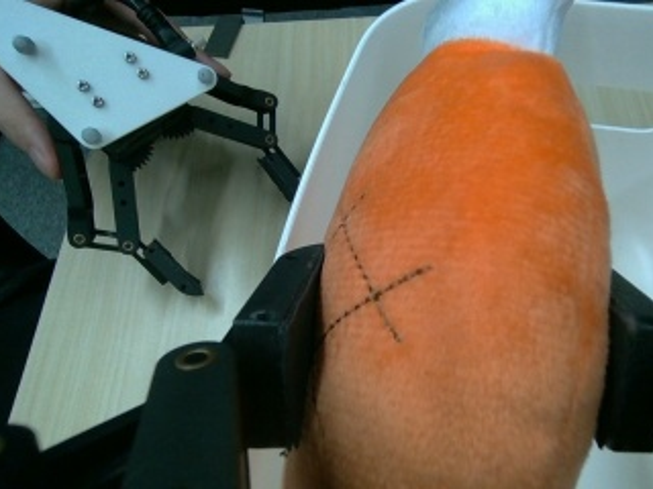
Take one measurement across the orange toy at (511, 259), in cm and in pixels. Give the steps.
Real size: about 5.0 cm
Opposite edges: (330, 227), (609, 277)
Size in the image = sqrt((609 - 330)^2 + (277 - 227)^2) = 283 px
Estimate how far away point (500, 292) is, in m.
0.064
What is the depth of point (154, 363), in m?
0.260
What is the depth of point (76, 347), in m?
0.265
